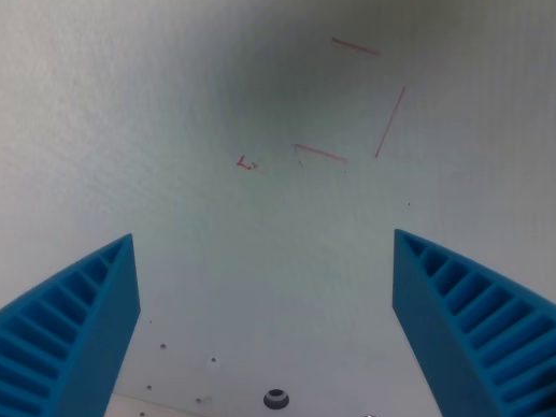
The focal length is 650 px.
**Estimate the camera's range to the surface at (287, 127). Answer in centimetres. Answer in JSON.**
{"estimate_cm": 39.3}

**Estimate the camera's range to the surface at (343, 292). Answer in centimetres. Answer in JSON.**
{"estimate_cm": 44.4}

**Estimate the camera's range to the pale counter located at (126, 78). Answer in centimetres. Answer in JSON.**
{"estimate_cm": 37.7}

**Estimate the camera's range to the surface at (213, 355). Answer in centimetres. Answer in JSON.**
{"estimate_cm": 46.2}

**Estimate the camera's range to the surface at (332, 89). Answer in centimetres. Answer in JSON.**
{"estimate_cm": 38.5}

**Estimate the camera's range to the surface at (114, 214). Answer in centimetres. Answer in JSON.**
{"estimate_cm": 41.2}

